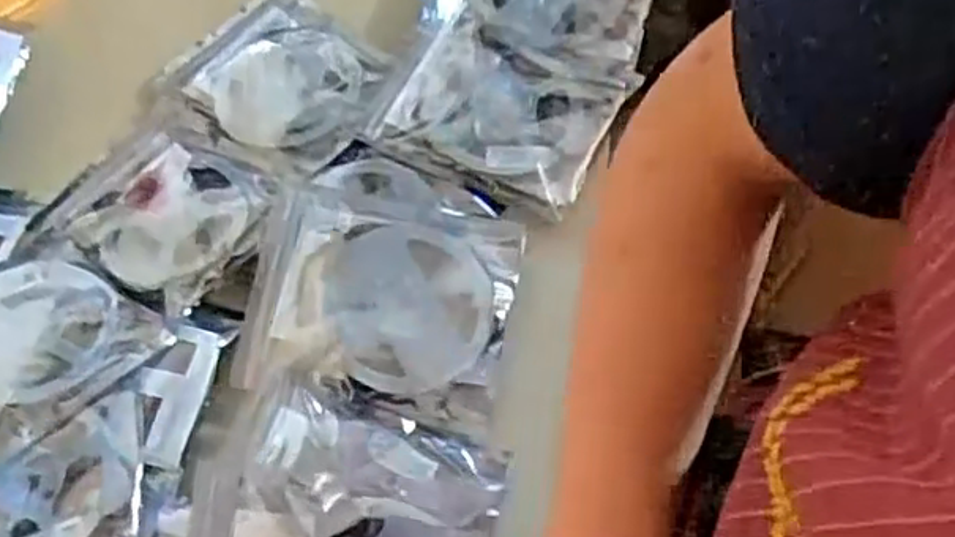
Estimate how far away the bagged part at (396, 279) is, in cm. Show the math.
Edges: (250, 293), (514, 291)
True span ≈ 15.1 cm
Apparent span = √((514 − 250)² + (293 − 291)²) = 264 px
Focal length ≈ 970 px
Depth = focal length × true span / apparent span = 970 × 15.1 / 264 = 55.5 cm
